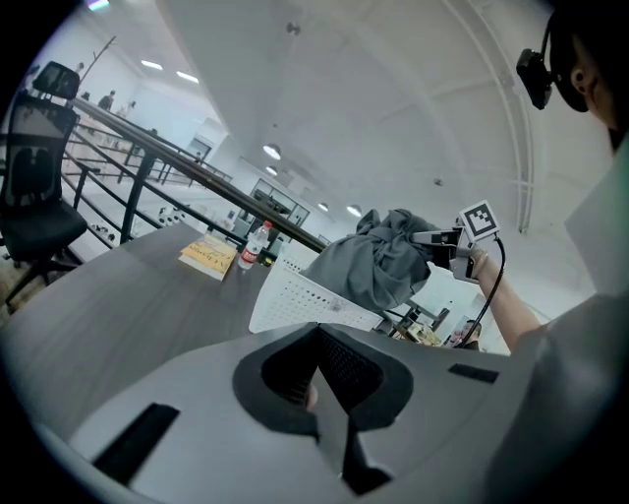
### Depth comparison between the surface at (188,254) and the surface at (335,121): which is farther?
the surface at (335,121)

### What's the as-the-crow-flies distance from the surface at (256,341) to the surface at (393,123), in cm?
358 cm

### What is the direct line distance between the surface at (239,279) and the surface at (188,254), in cm?
20 cm

### Please report the distance between the lens and the surface at (256,341). Answer in cm.
7 cm

